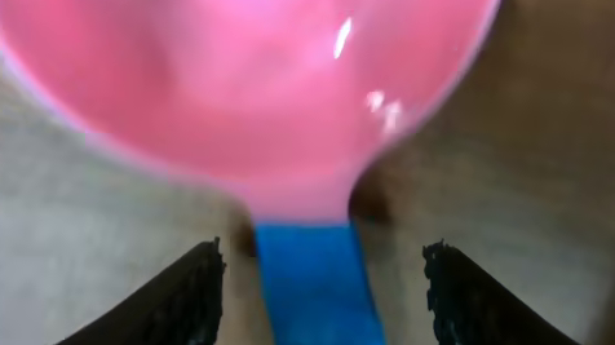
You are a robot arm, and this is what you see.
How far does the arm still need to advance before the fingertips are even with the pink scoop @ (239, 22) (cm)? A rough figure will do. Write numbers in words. two centimetres
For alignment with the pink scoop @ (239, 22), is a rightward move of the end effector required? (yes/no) no
